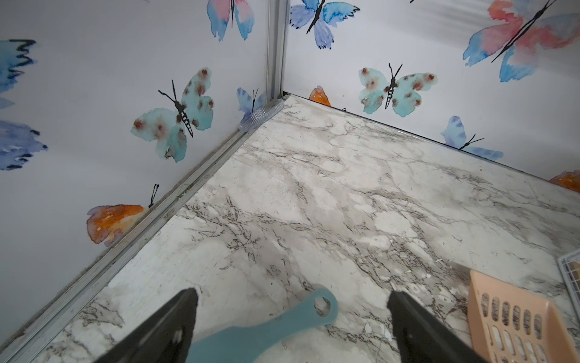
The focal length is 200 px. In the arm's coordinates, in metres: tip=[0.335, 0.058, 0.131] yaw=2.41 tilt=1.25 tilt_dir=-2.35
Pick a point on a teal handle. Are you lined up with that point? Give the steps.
Teal handle: pixel (251, 339)
Spot straight below the gripper: (274, 348)
Error right in the picture ≈ -0.022 m
Error up in the picture ≈ 0.005 m
Picture right, in the arm's axes = (cos(yaw), sin(yaw)) = (cos(2.41), sin(2.41)) = (-0.744, 0.668)
Picture up, in the arm's axes = (-sin(yaw), cos(yaw)) = (-0.668, -0.744)
Move = error right · picture right + error up · picture up = -0.022 · (-0.744, 0.668) + 0.005 · (-0.668, -0.744) = (0.013, -0.018) m
Goal = tip + move = (0.335, 0.058) + (0.013, -0.018) = (0.348, 0.040) m
Distance to move = √(0.013² + (-0.018)²) = 0.022 m
Lined up (within 0.02 m)? 0.022 ≥ 0.02, so no
